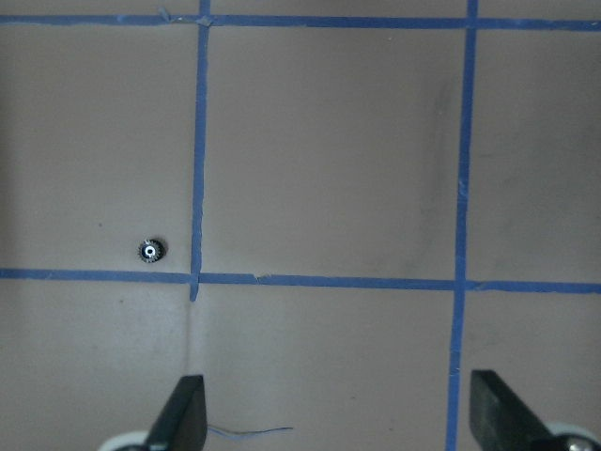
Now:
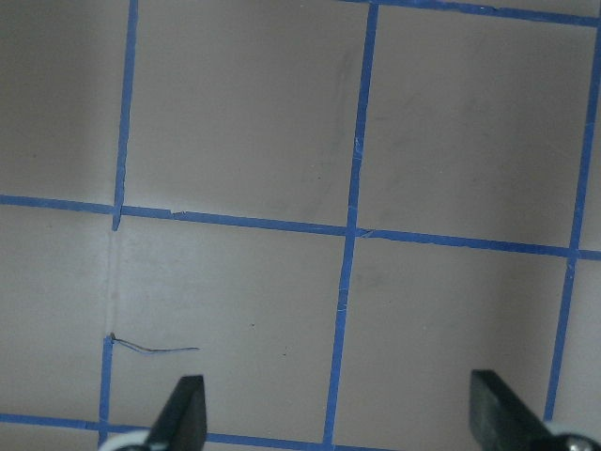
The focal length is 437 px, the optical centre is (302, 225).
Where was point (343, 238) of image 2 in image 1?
[451, 293]
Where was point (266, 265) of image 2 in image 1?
[365, 329]
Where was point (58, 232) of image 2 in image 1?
[130, 307]
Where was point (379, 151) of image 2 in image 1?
[487, 192]
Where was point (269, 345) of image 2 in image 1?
[373, 420]
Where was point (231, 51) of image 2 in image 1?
[312, 92]
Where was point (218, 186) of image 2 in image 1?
[305, 244]
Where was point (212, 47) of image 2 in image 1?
[291, 90]
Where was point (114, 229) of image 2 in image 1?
[191, 300]
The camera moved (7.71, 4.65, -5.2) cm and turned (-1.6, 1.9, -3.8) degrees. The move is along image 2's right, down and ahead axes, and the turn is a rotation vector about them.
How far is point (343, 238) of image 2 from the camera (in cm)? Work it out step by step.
Match in image 1: (451, 293)
Lens distortion: small
Corrected for the turn = (451, 293) rotated by (1.6, -1.9, 3.8) degrees = (430, 289)
Disparity in x = 430 − 343 = 87 px
Pixels from centre = 430 − 302 = 128 px
Depth = (focal length × move right − pixels from centre × move ahead) ÷ disparity = (437 × 7.71 − 128 × (-5.2)) ÷ 87 = (3369.27 − (-665.6)) ÷ 87 = 4034.87 ÷ 87 = 46.4 cm
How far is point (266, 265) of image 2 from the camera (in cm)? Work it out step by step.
Match in image 1: (365, 329)
Lens distortion: small
Corrected for the turn = (365, 329) rotated by (1.6, -1.9, 3.8) degrees = (343, 319)
Disparity in x = 343 − 266 = 77 px
Pixels from centre = 343 − 302 = 41 px
Depth = (focal length × move right − pixels from centre × move ahead) ÷ disparity = (437 × 7.71 − 41 × (-5.2)) ÷ 77 = (3369.27 − (-213.2)) ÷ 77 = 3582.47 ÷ 77 = 46.5 cm
